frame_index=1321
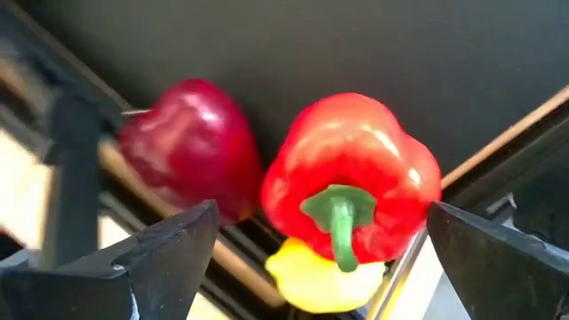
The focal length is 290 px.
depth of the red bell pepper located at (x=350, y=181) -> 106mm
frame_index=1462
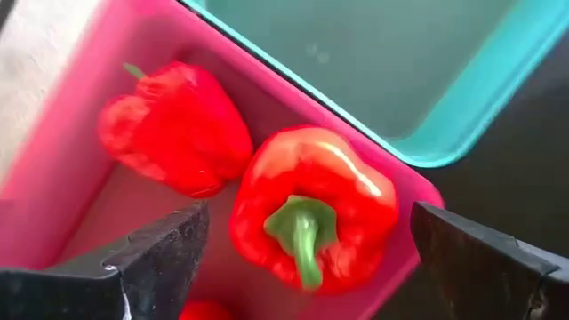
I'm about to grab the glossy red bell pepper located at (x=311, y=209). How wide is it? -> 60mm
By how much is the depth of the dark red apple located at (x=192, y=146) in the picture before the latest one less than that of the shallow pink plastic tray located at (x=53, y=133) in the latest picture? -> 29mm
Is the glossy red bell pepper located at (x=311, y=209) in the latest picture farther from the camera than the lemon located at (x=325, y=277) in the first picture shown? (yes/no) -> no
